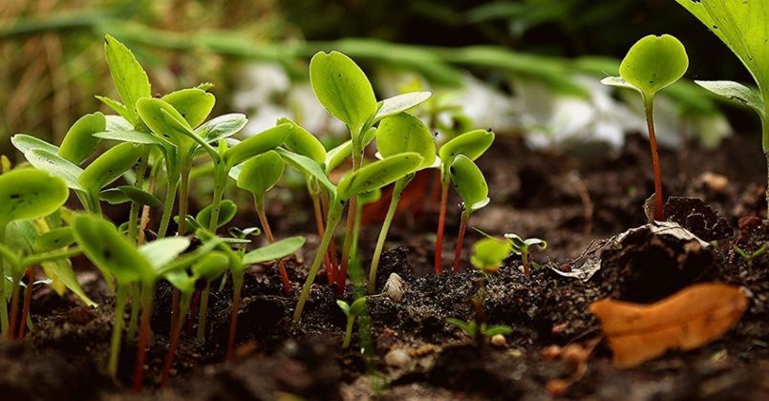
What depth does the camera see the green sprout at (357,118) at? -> Maybe 31.4 centimetres.
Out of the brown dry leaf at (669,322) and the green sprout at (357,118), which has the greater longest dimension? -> The green sprout is larger.
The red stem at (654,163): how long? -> I'd guess 3.4 centimetres.
